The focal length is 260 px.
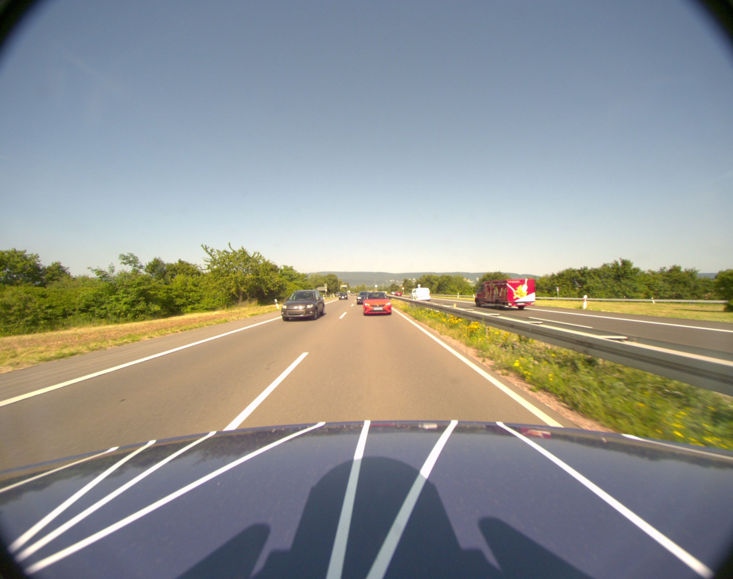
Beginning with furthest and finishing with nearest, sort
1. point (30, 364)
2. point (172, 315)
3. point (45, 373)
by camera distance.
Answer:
1. point (172, 315)
2. point (30, 364)
3. point (45, 373)

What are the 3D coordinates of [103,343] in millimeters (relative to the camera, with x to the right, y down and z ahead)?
(-10151, 1940, 9872)

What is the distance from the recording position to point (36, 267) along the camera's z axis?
34890 millimetres

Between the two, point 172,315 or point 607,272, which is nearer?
point 172,315

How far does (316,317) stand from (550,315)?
1425 centimetres

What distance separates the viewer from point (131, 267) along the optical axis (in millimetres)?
26227

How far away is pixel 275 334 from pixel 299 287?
132 feet

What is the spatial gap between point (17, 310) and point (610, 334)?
118 ft

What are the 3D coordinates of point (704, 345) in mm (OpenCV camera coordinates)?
(10055, 1590, 7682)

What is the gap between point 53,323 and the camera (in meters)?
21.6

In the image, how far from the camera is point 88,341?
11.6 metres

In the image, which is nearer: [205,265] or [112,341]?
[112,341]

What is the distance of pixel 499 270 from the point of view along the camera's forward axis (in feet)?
221

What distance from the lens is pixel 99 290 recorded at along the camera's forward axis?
84.7ft

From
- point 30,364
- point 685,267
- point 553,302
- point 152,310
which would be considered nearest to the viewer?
point 30,364

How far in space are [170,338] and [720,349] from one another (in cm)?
1833

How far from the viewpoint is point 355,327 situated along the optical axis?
454 inches

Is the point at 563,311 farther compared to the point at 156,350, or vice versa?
the point at 563,311

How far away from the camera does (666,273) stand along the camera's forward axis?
4882 cm

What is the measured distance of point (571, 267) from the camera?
188 ft

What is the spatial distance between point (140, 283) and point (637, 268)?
260 feet

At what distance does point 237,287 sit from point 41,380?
27.9 metres

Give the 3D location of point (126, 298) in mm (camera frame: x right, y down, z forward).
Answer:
(-22845, 624, 24354)
